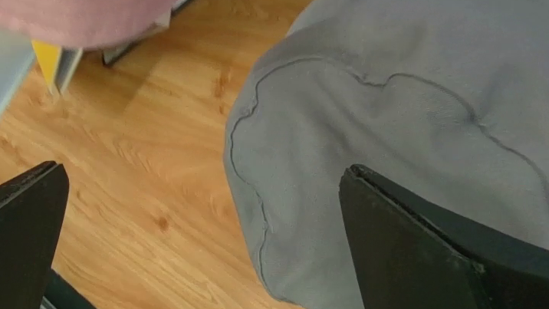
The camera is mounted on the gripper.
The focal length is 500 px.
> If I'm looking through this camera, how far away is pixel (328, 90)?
Approximately 22.7 cm.
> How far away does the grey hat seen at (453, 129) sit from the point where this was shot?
Approximately 19.8 cm.
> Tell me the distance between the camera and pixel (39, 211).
Approximately 12.3 cm.
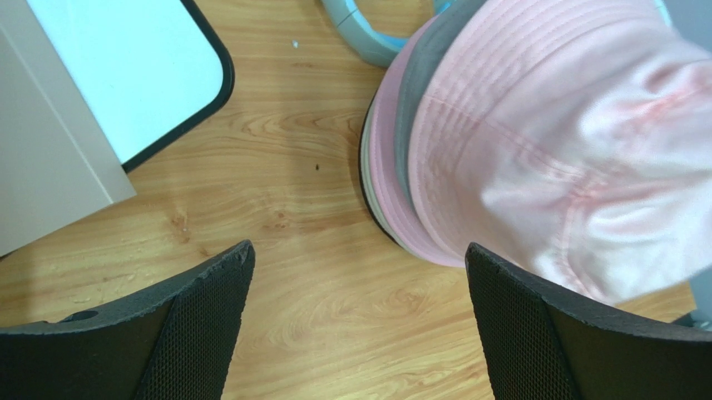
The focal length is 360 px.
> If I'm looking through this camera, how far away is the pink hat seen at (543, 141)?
Approximately 19.4 cm.
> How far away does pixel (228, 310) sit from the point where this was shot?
Approximately 12.0 cm.
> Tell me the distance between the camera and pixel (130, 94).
Approximately 20.8 cm.
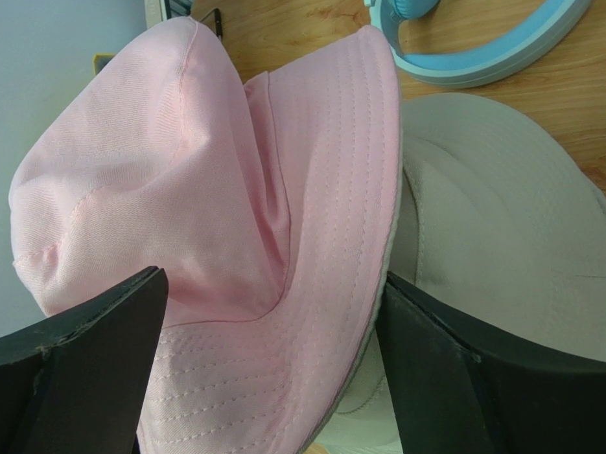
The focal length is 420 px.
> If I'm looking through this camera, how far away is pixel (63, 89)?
Approximately 72.9 cm.
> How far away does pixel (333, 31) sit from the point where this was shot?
Approximately 53.8 cm.
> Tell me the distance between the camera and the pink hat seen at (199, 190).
Approximately 14.3 cm.
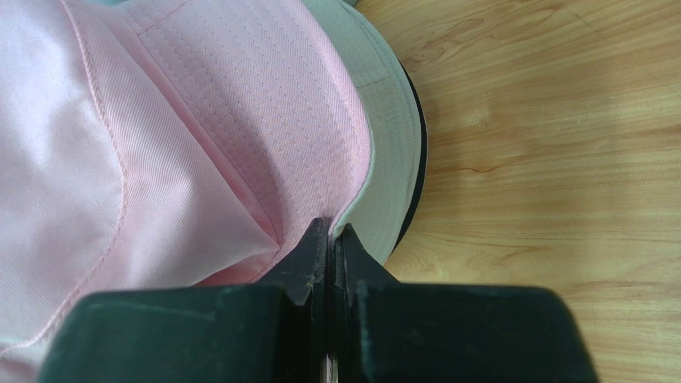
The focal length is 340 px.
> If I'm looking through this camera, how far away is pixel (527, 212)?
Approximately 25.0 cm.
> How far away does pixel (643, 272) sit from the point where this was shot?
Approximately 20.6 cm.
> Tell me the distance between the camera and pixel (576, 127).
Approximately 23.7 cm.
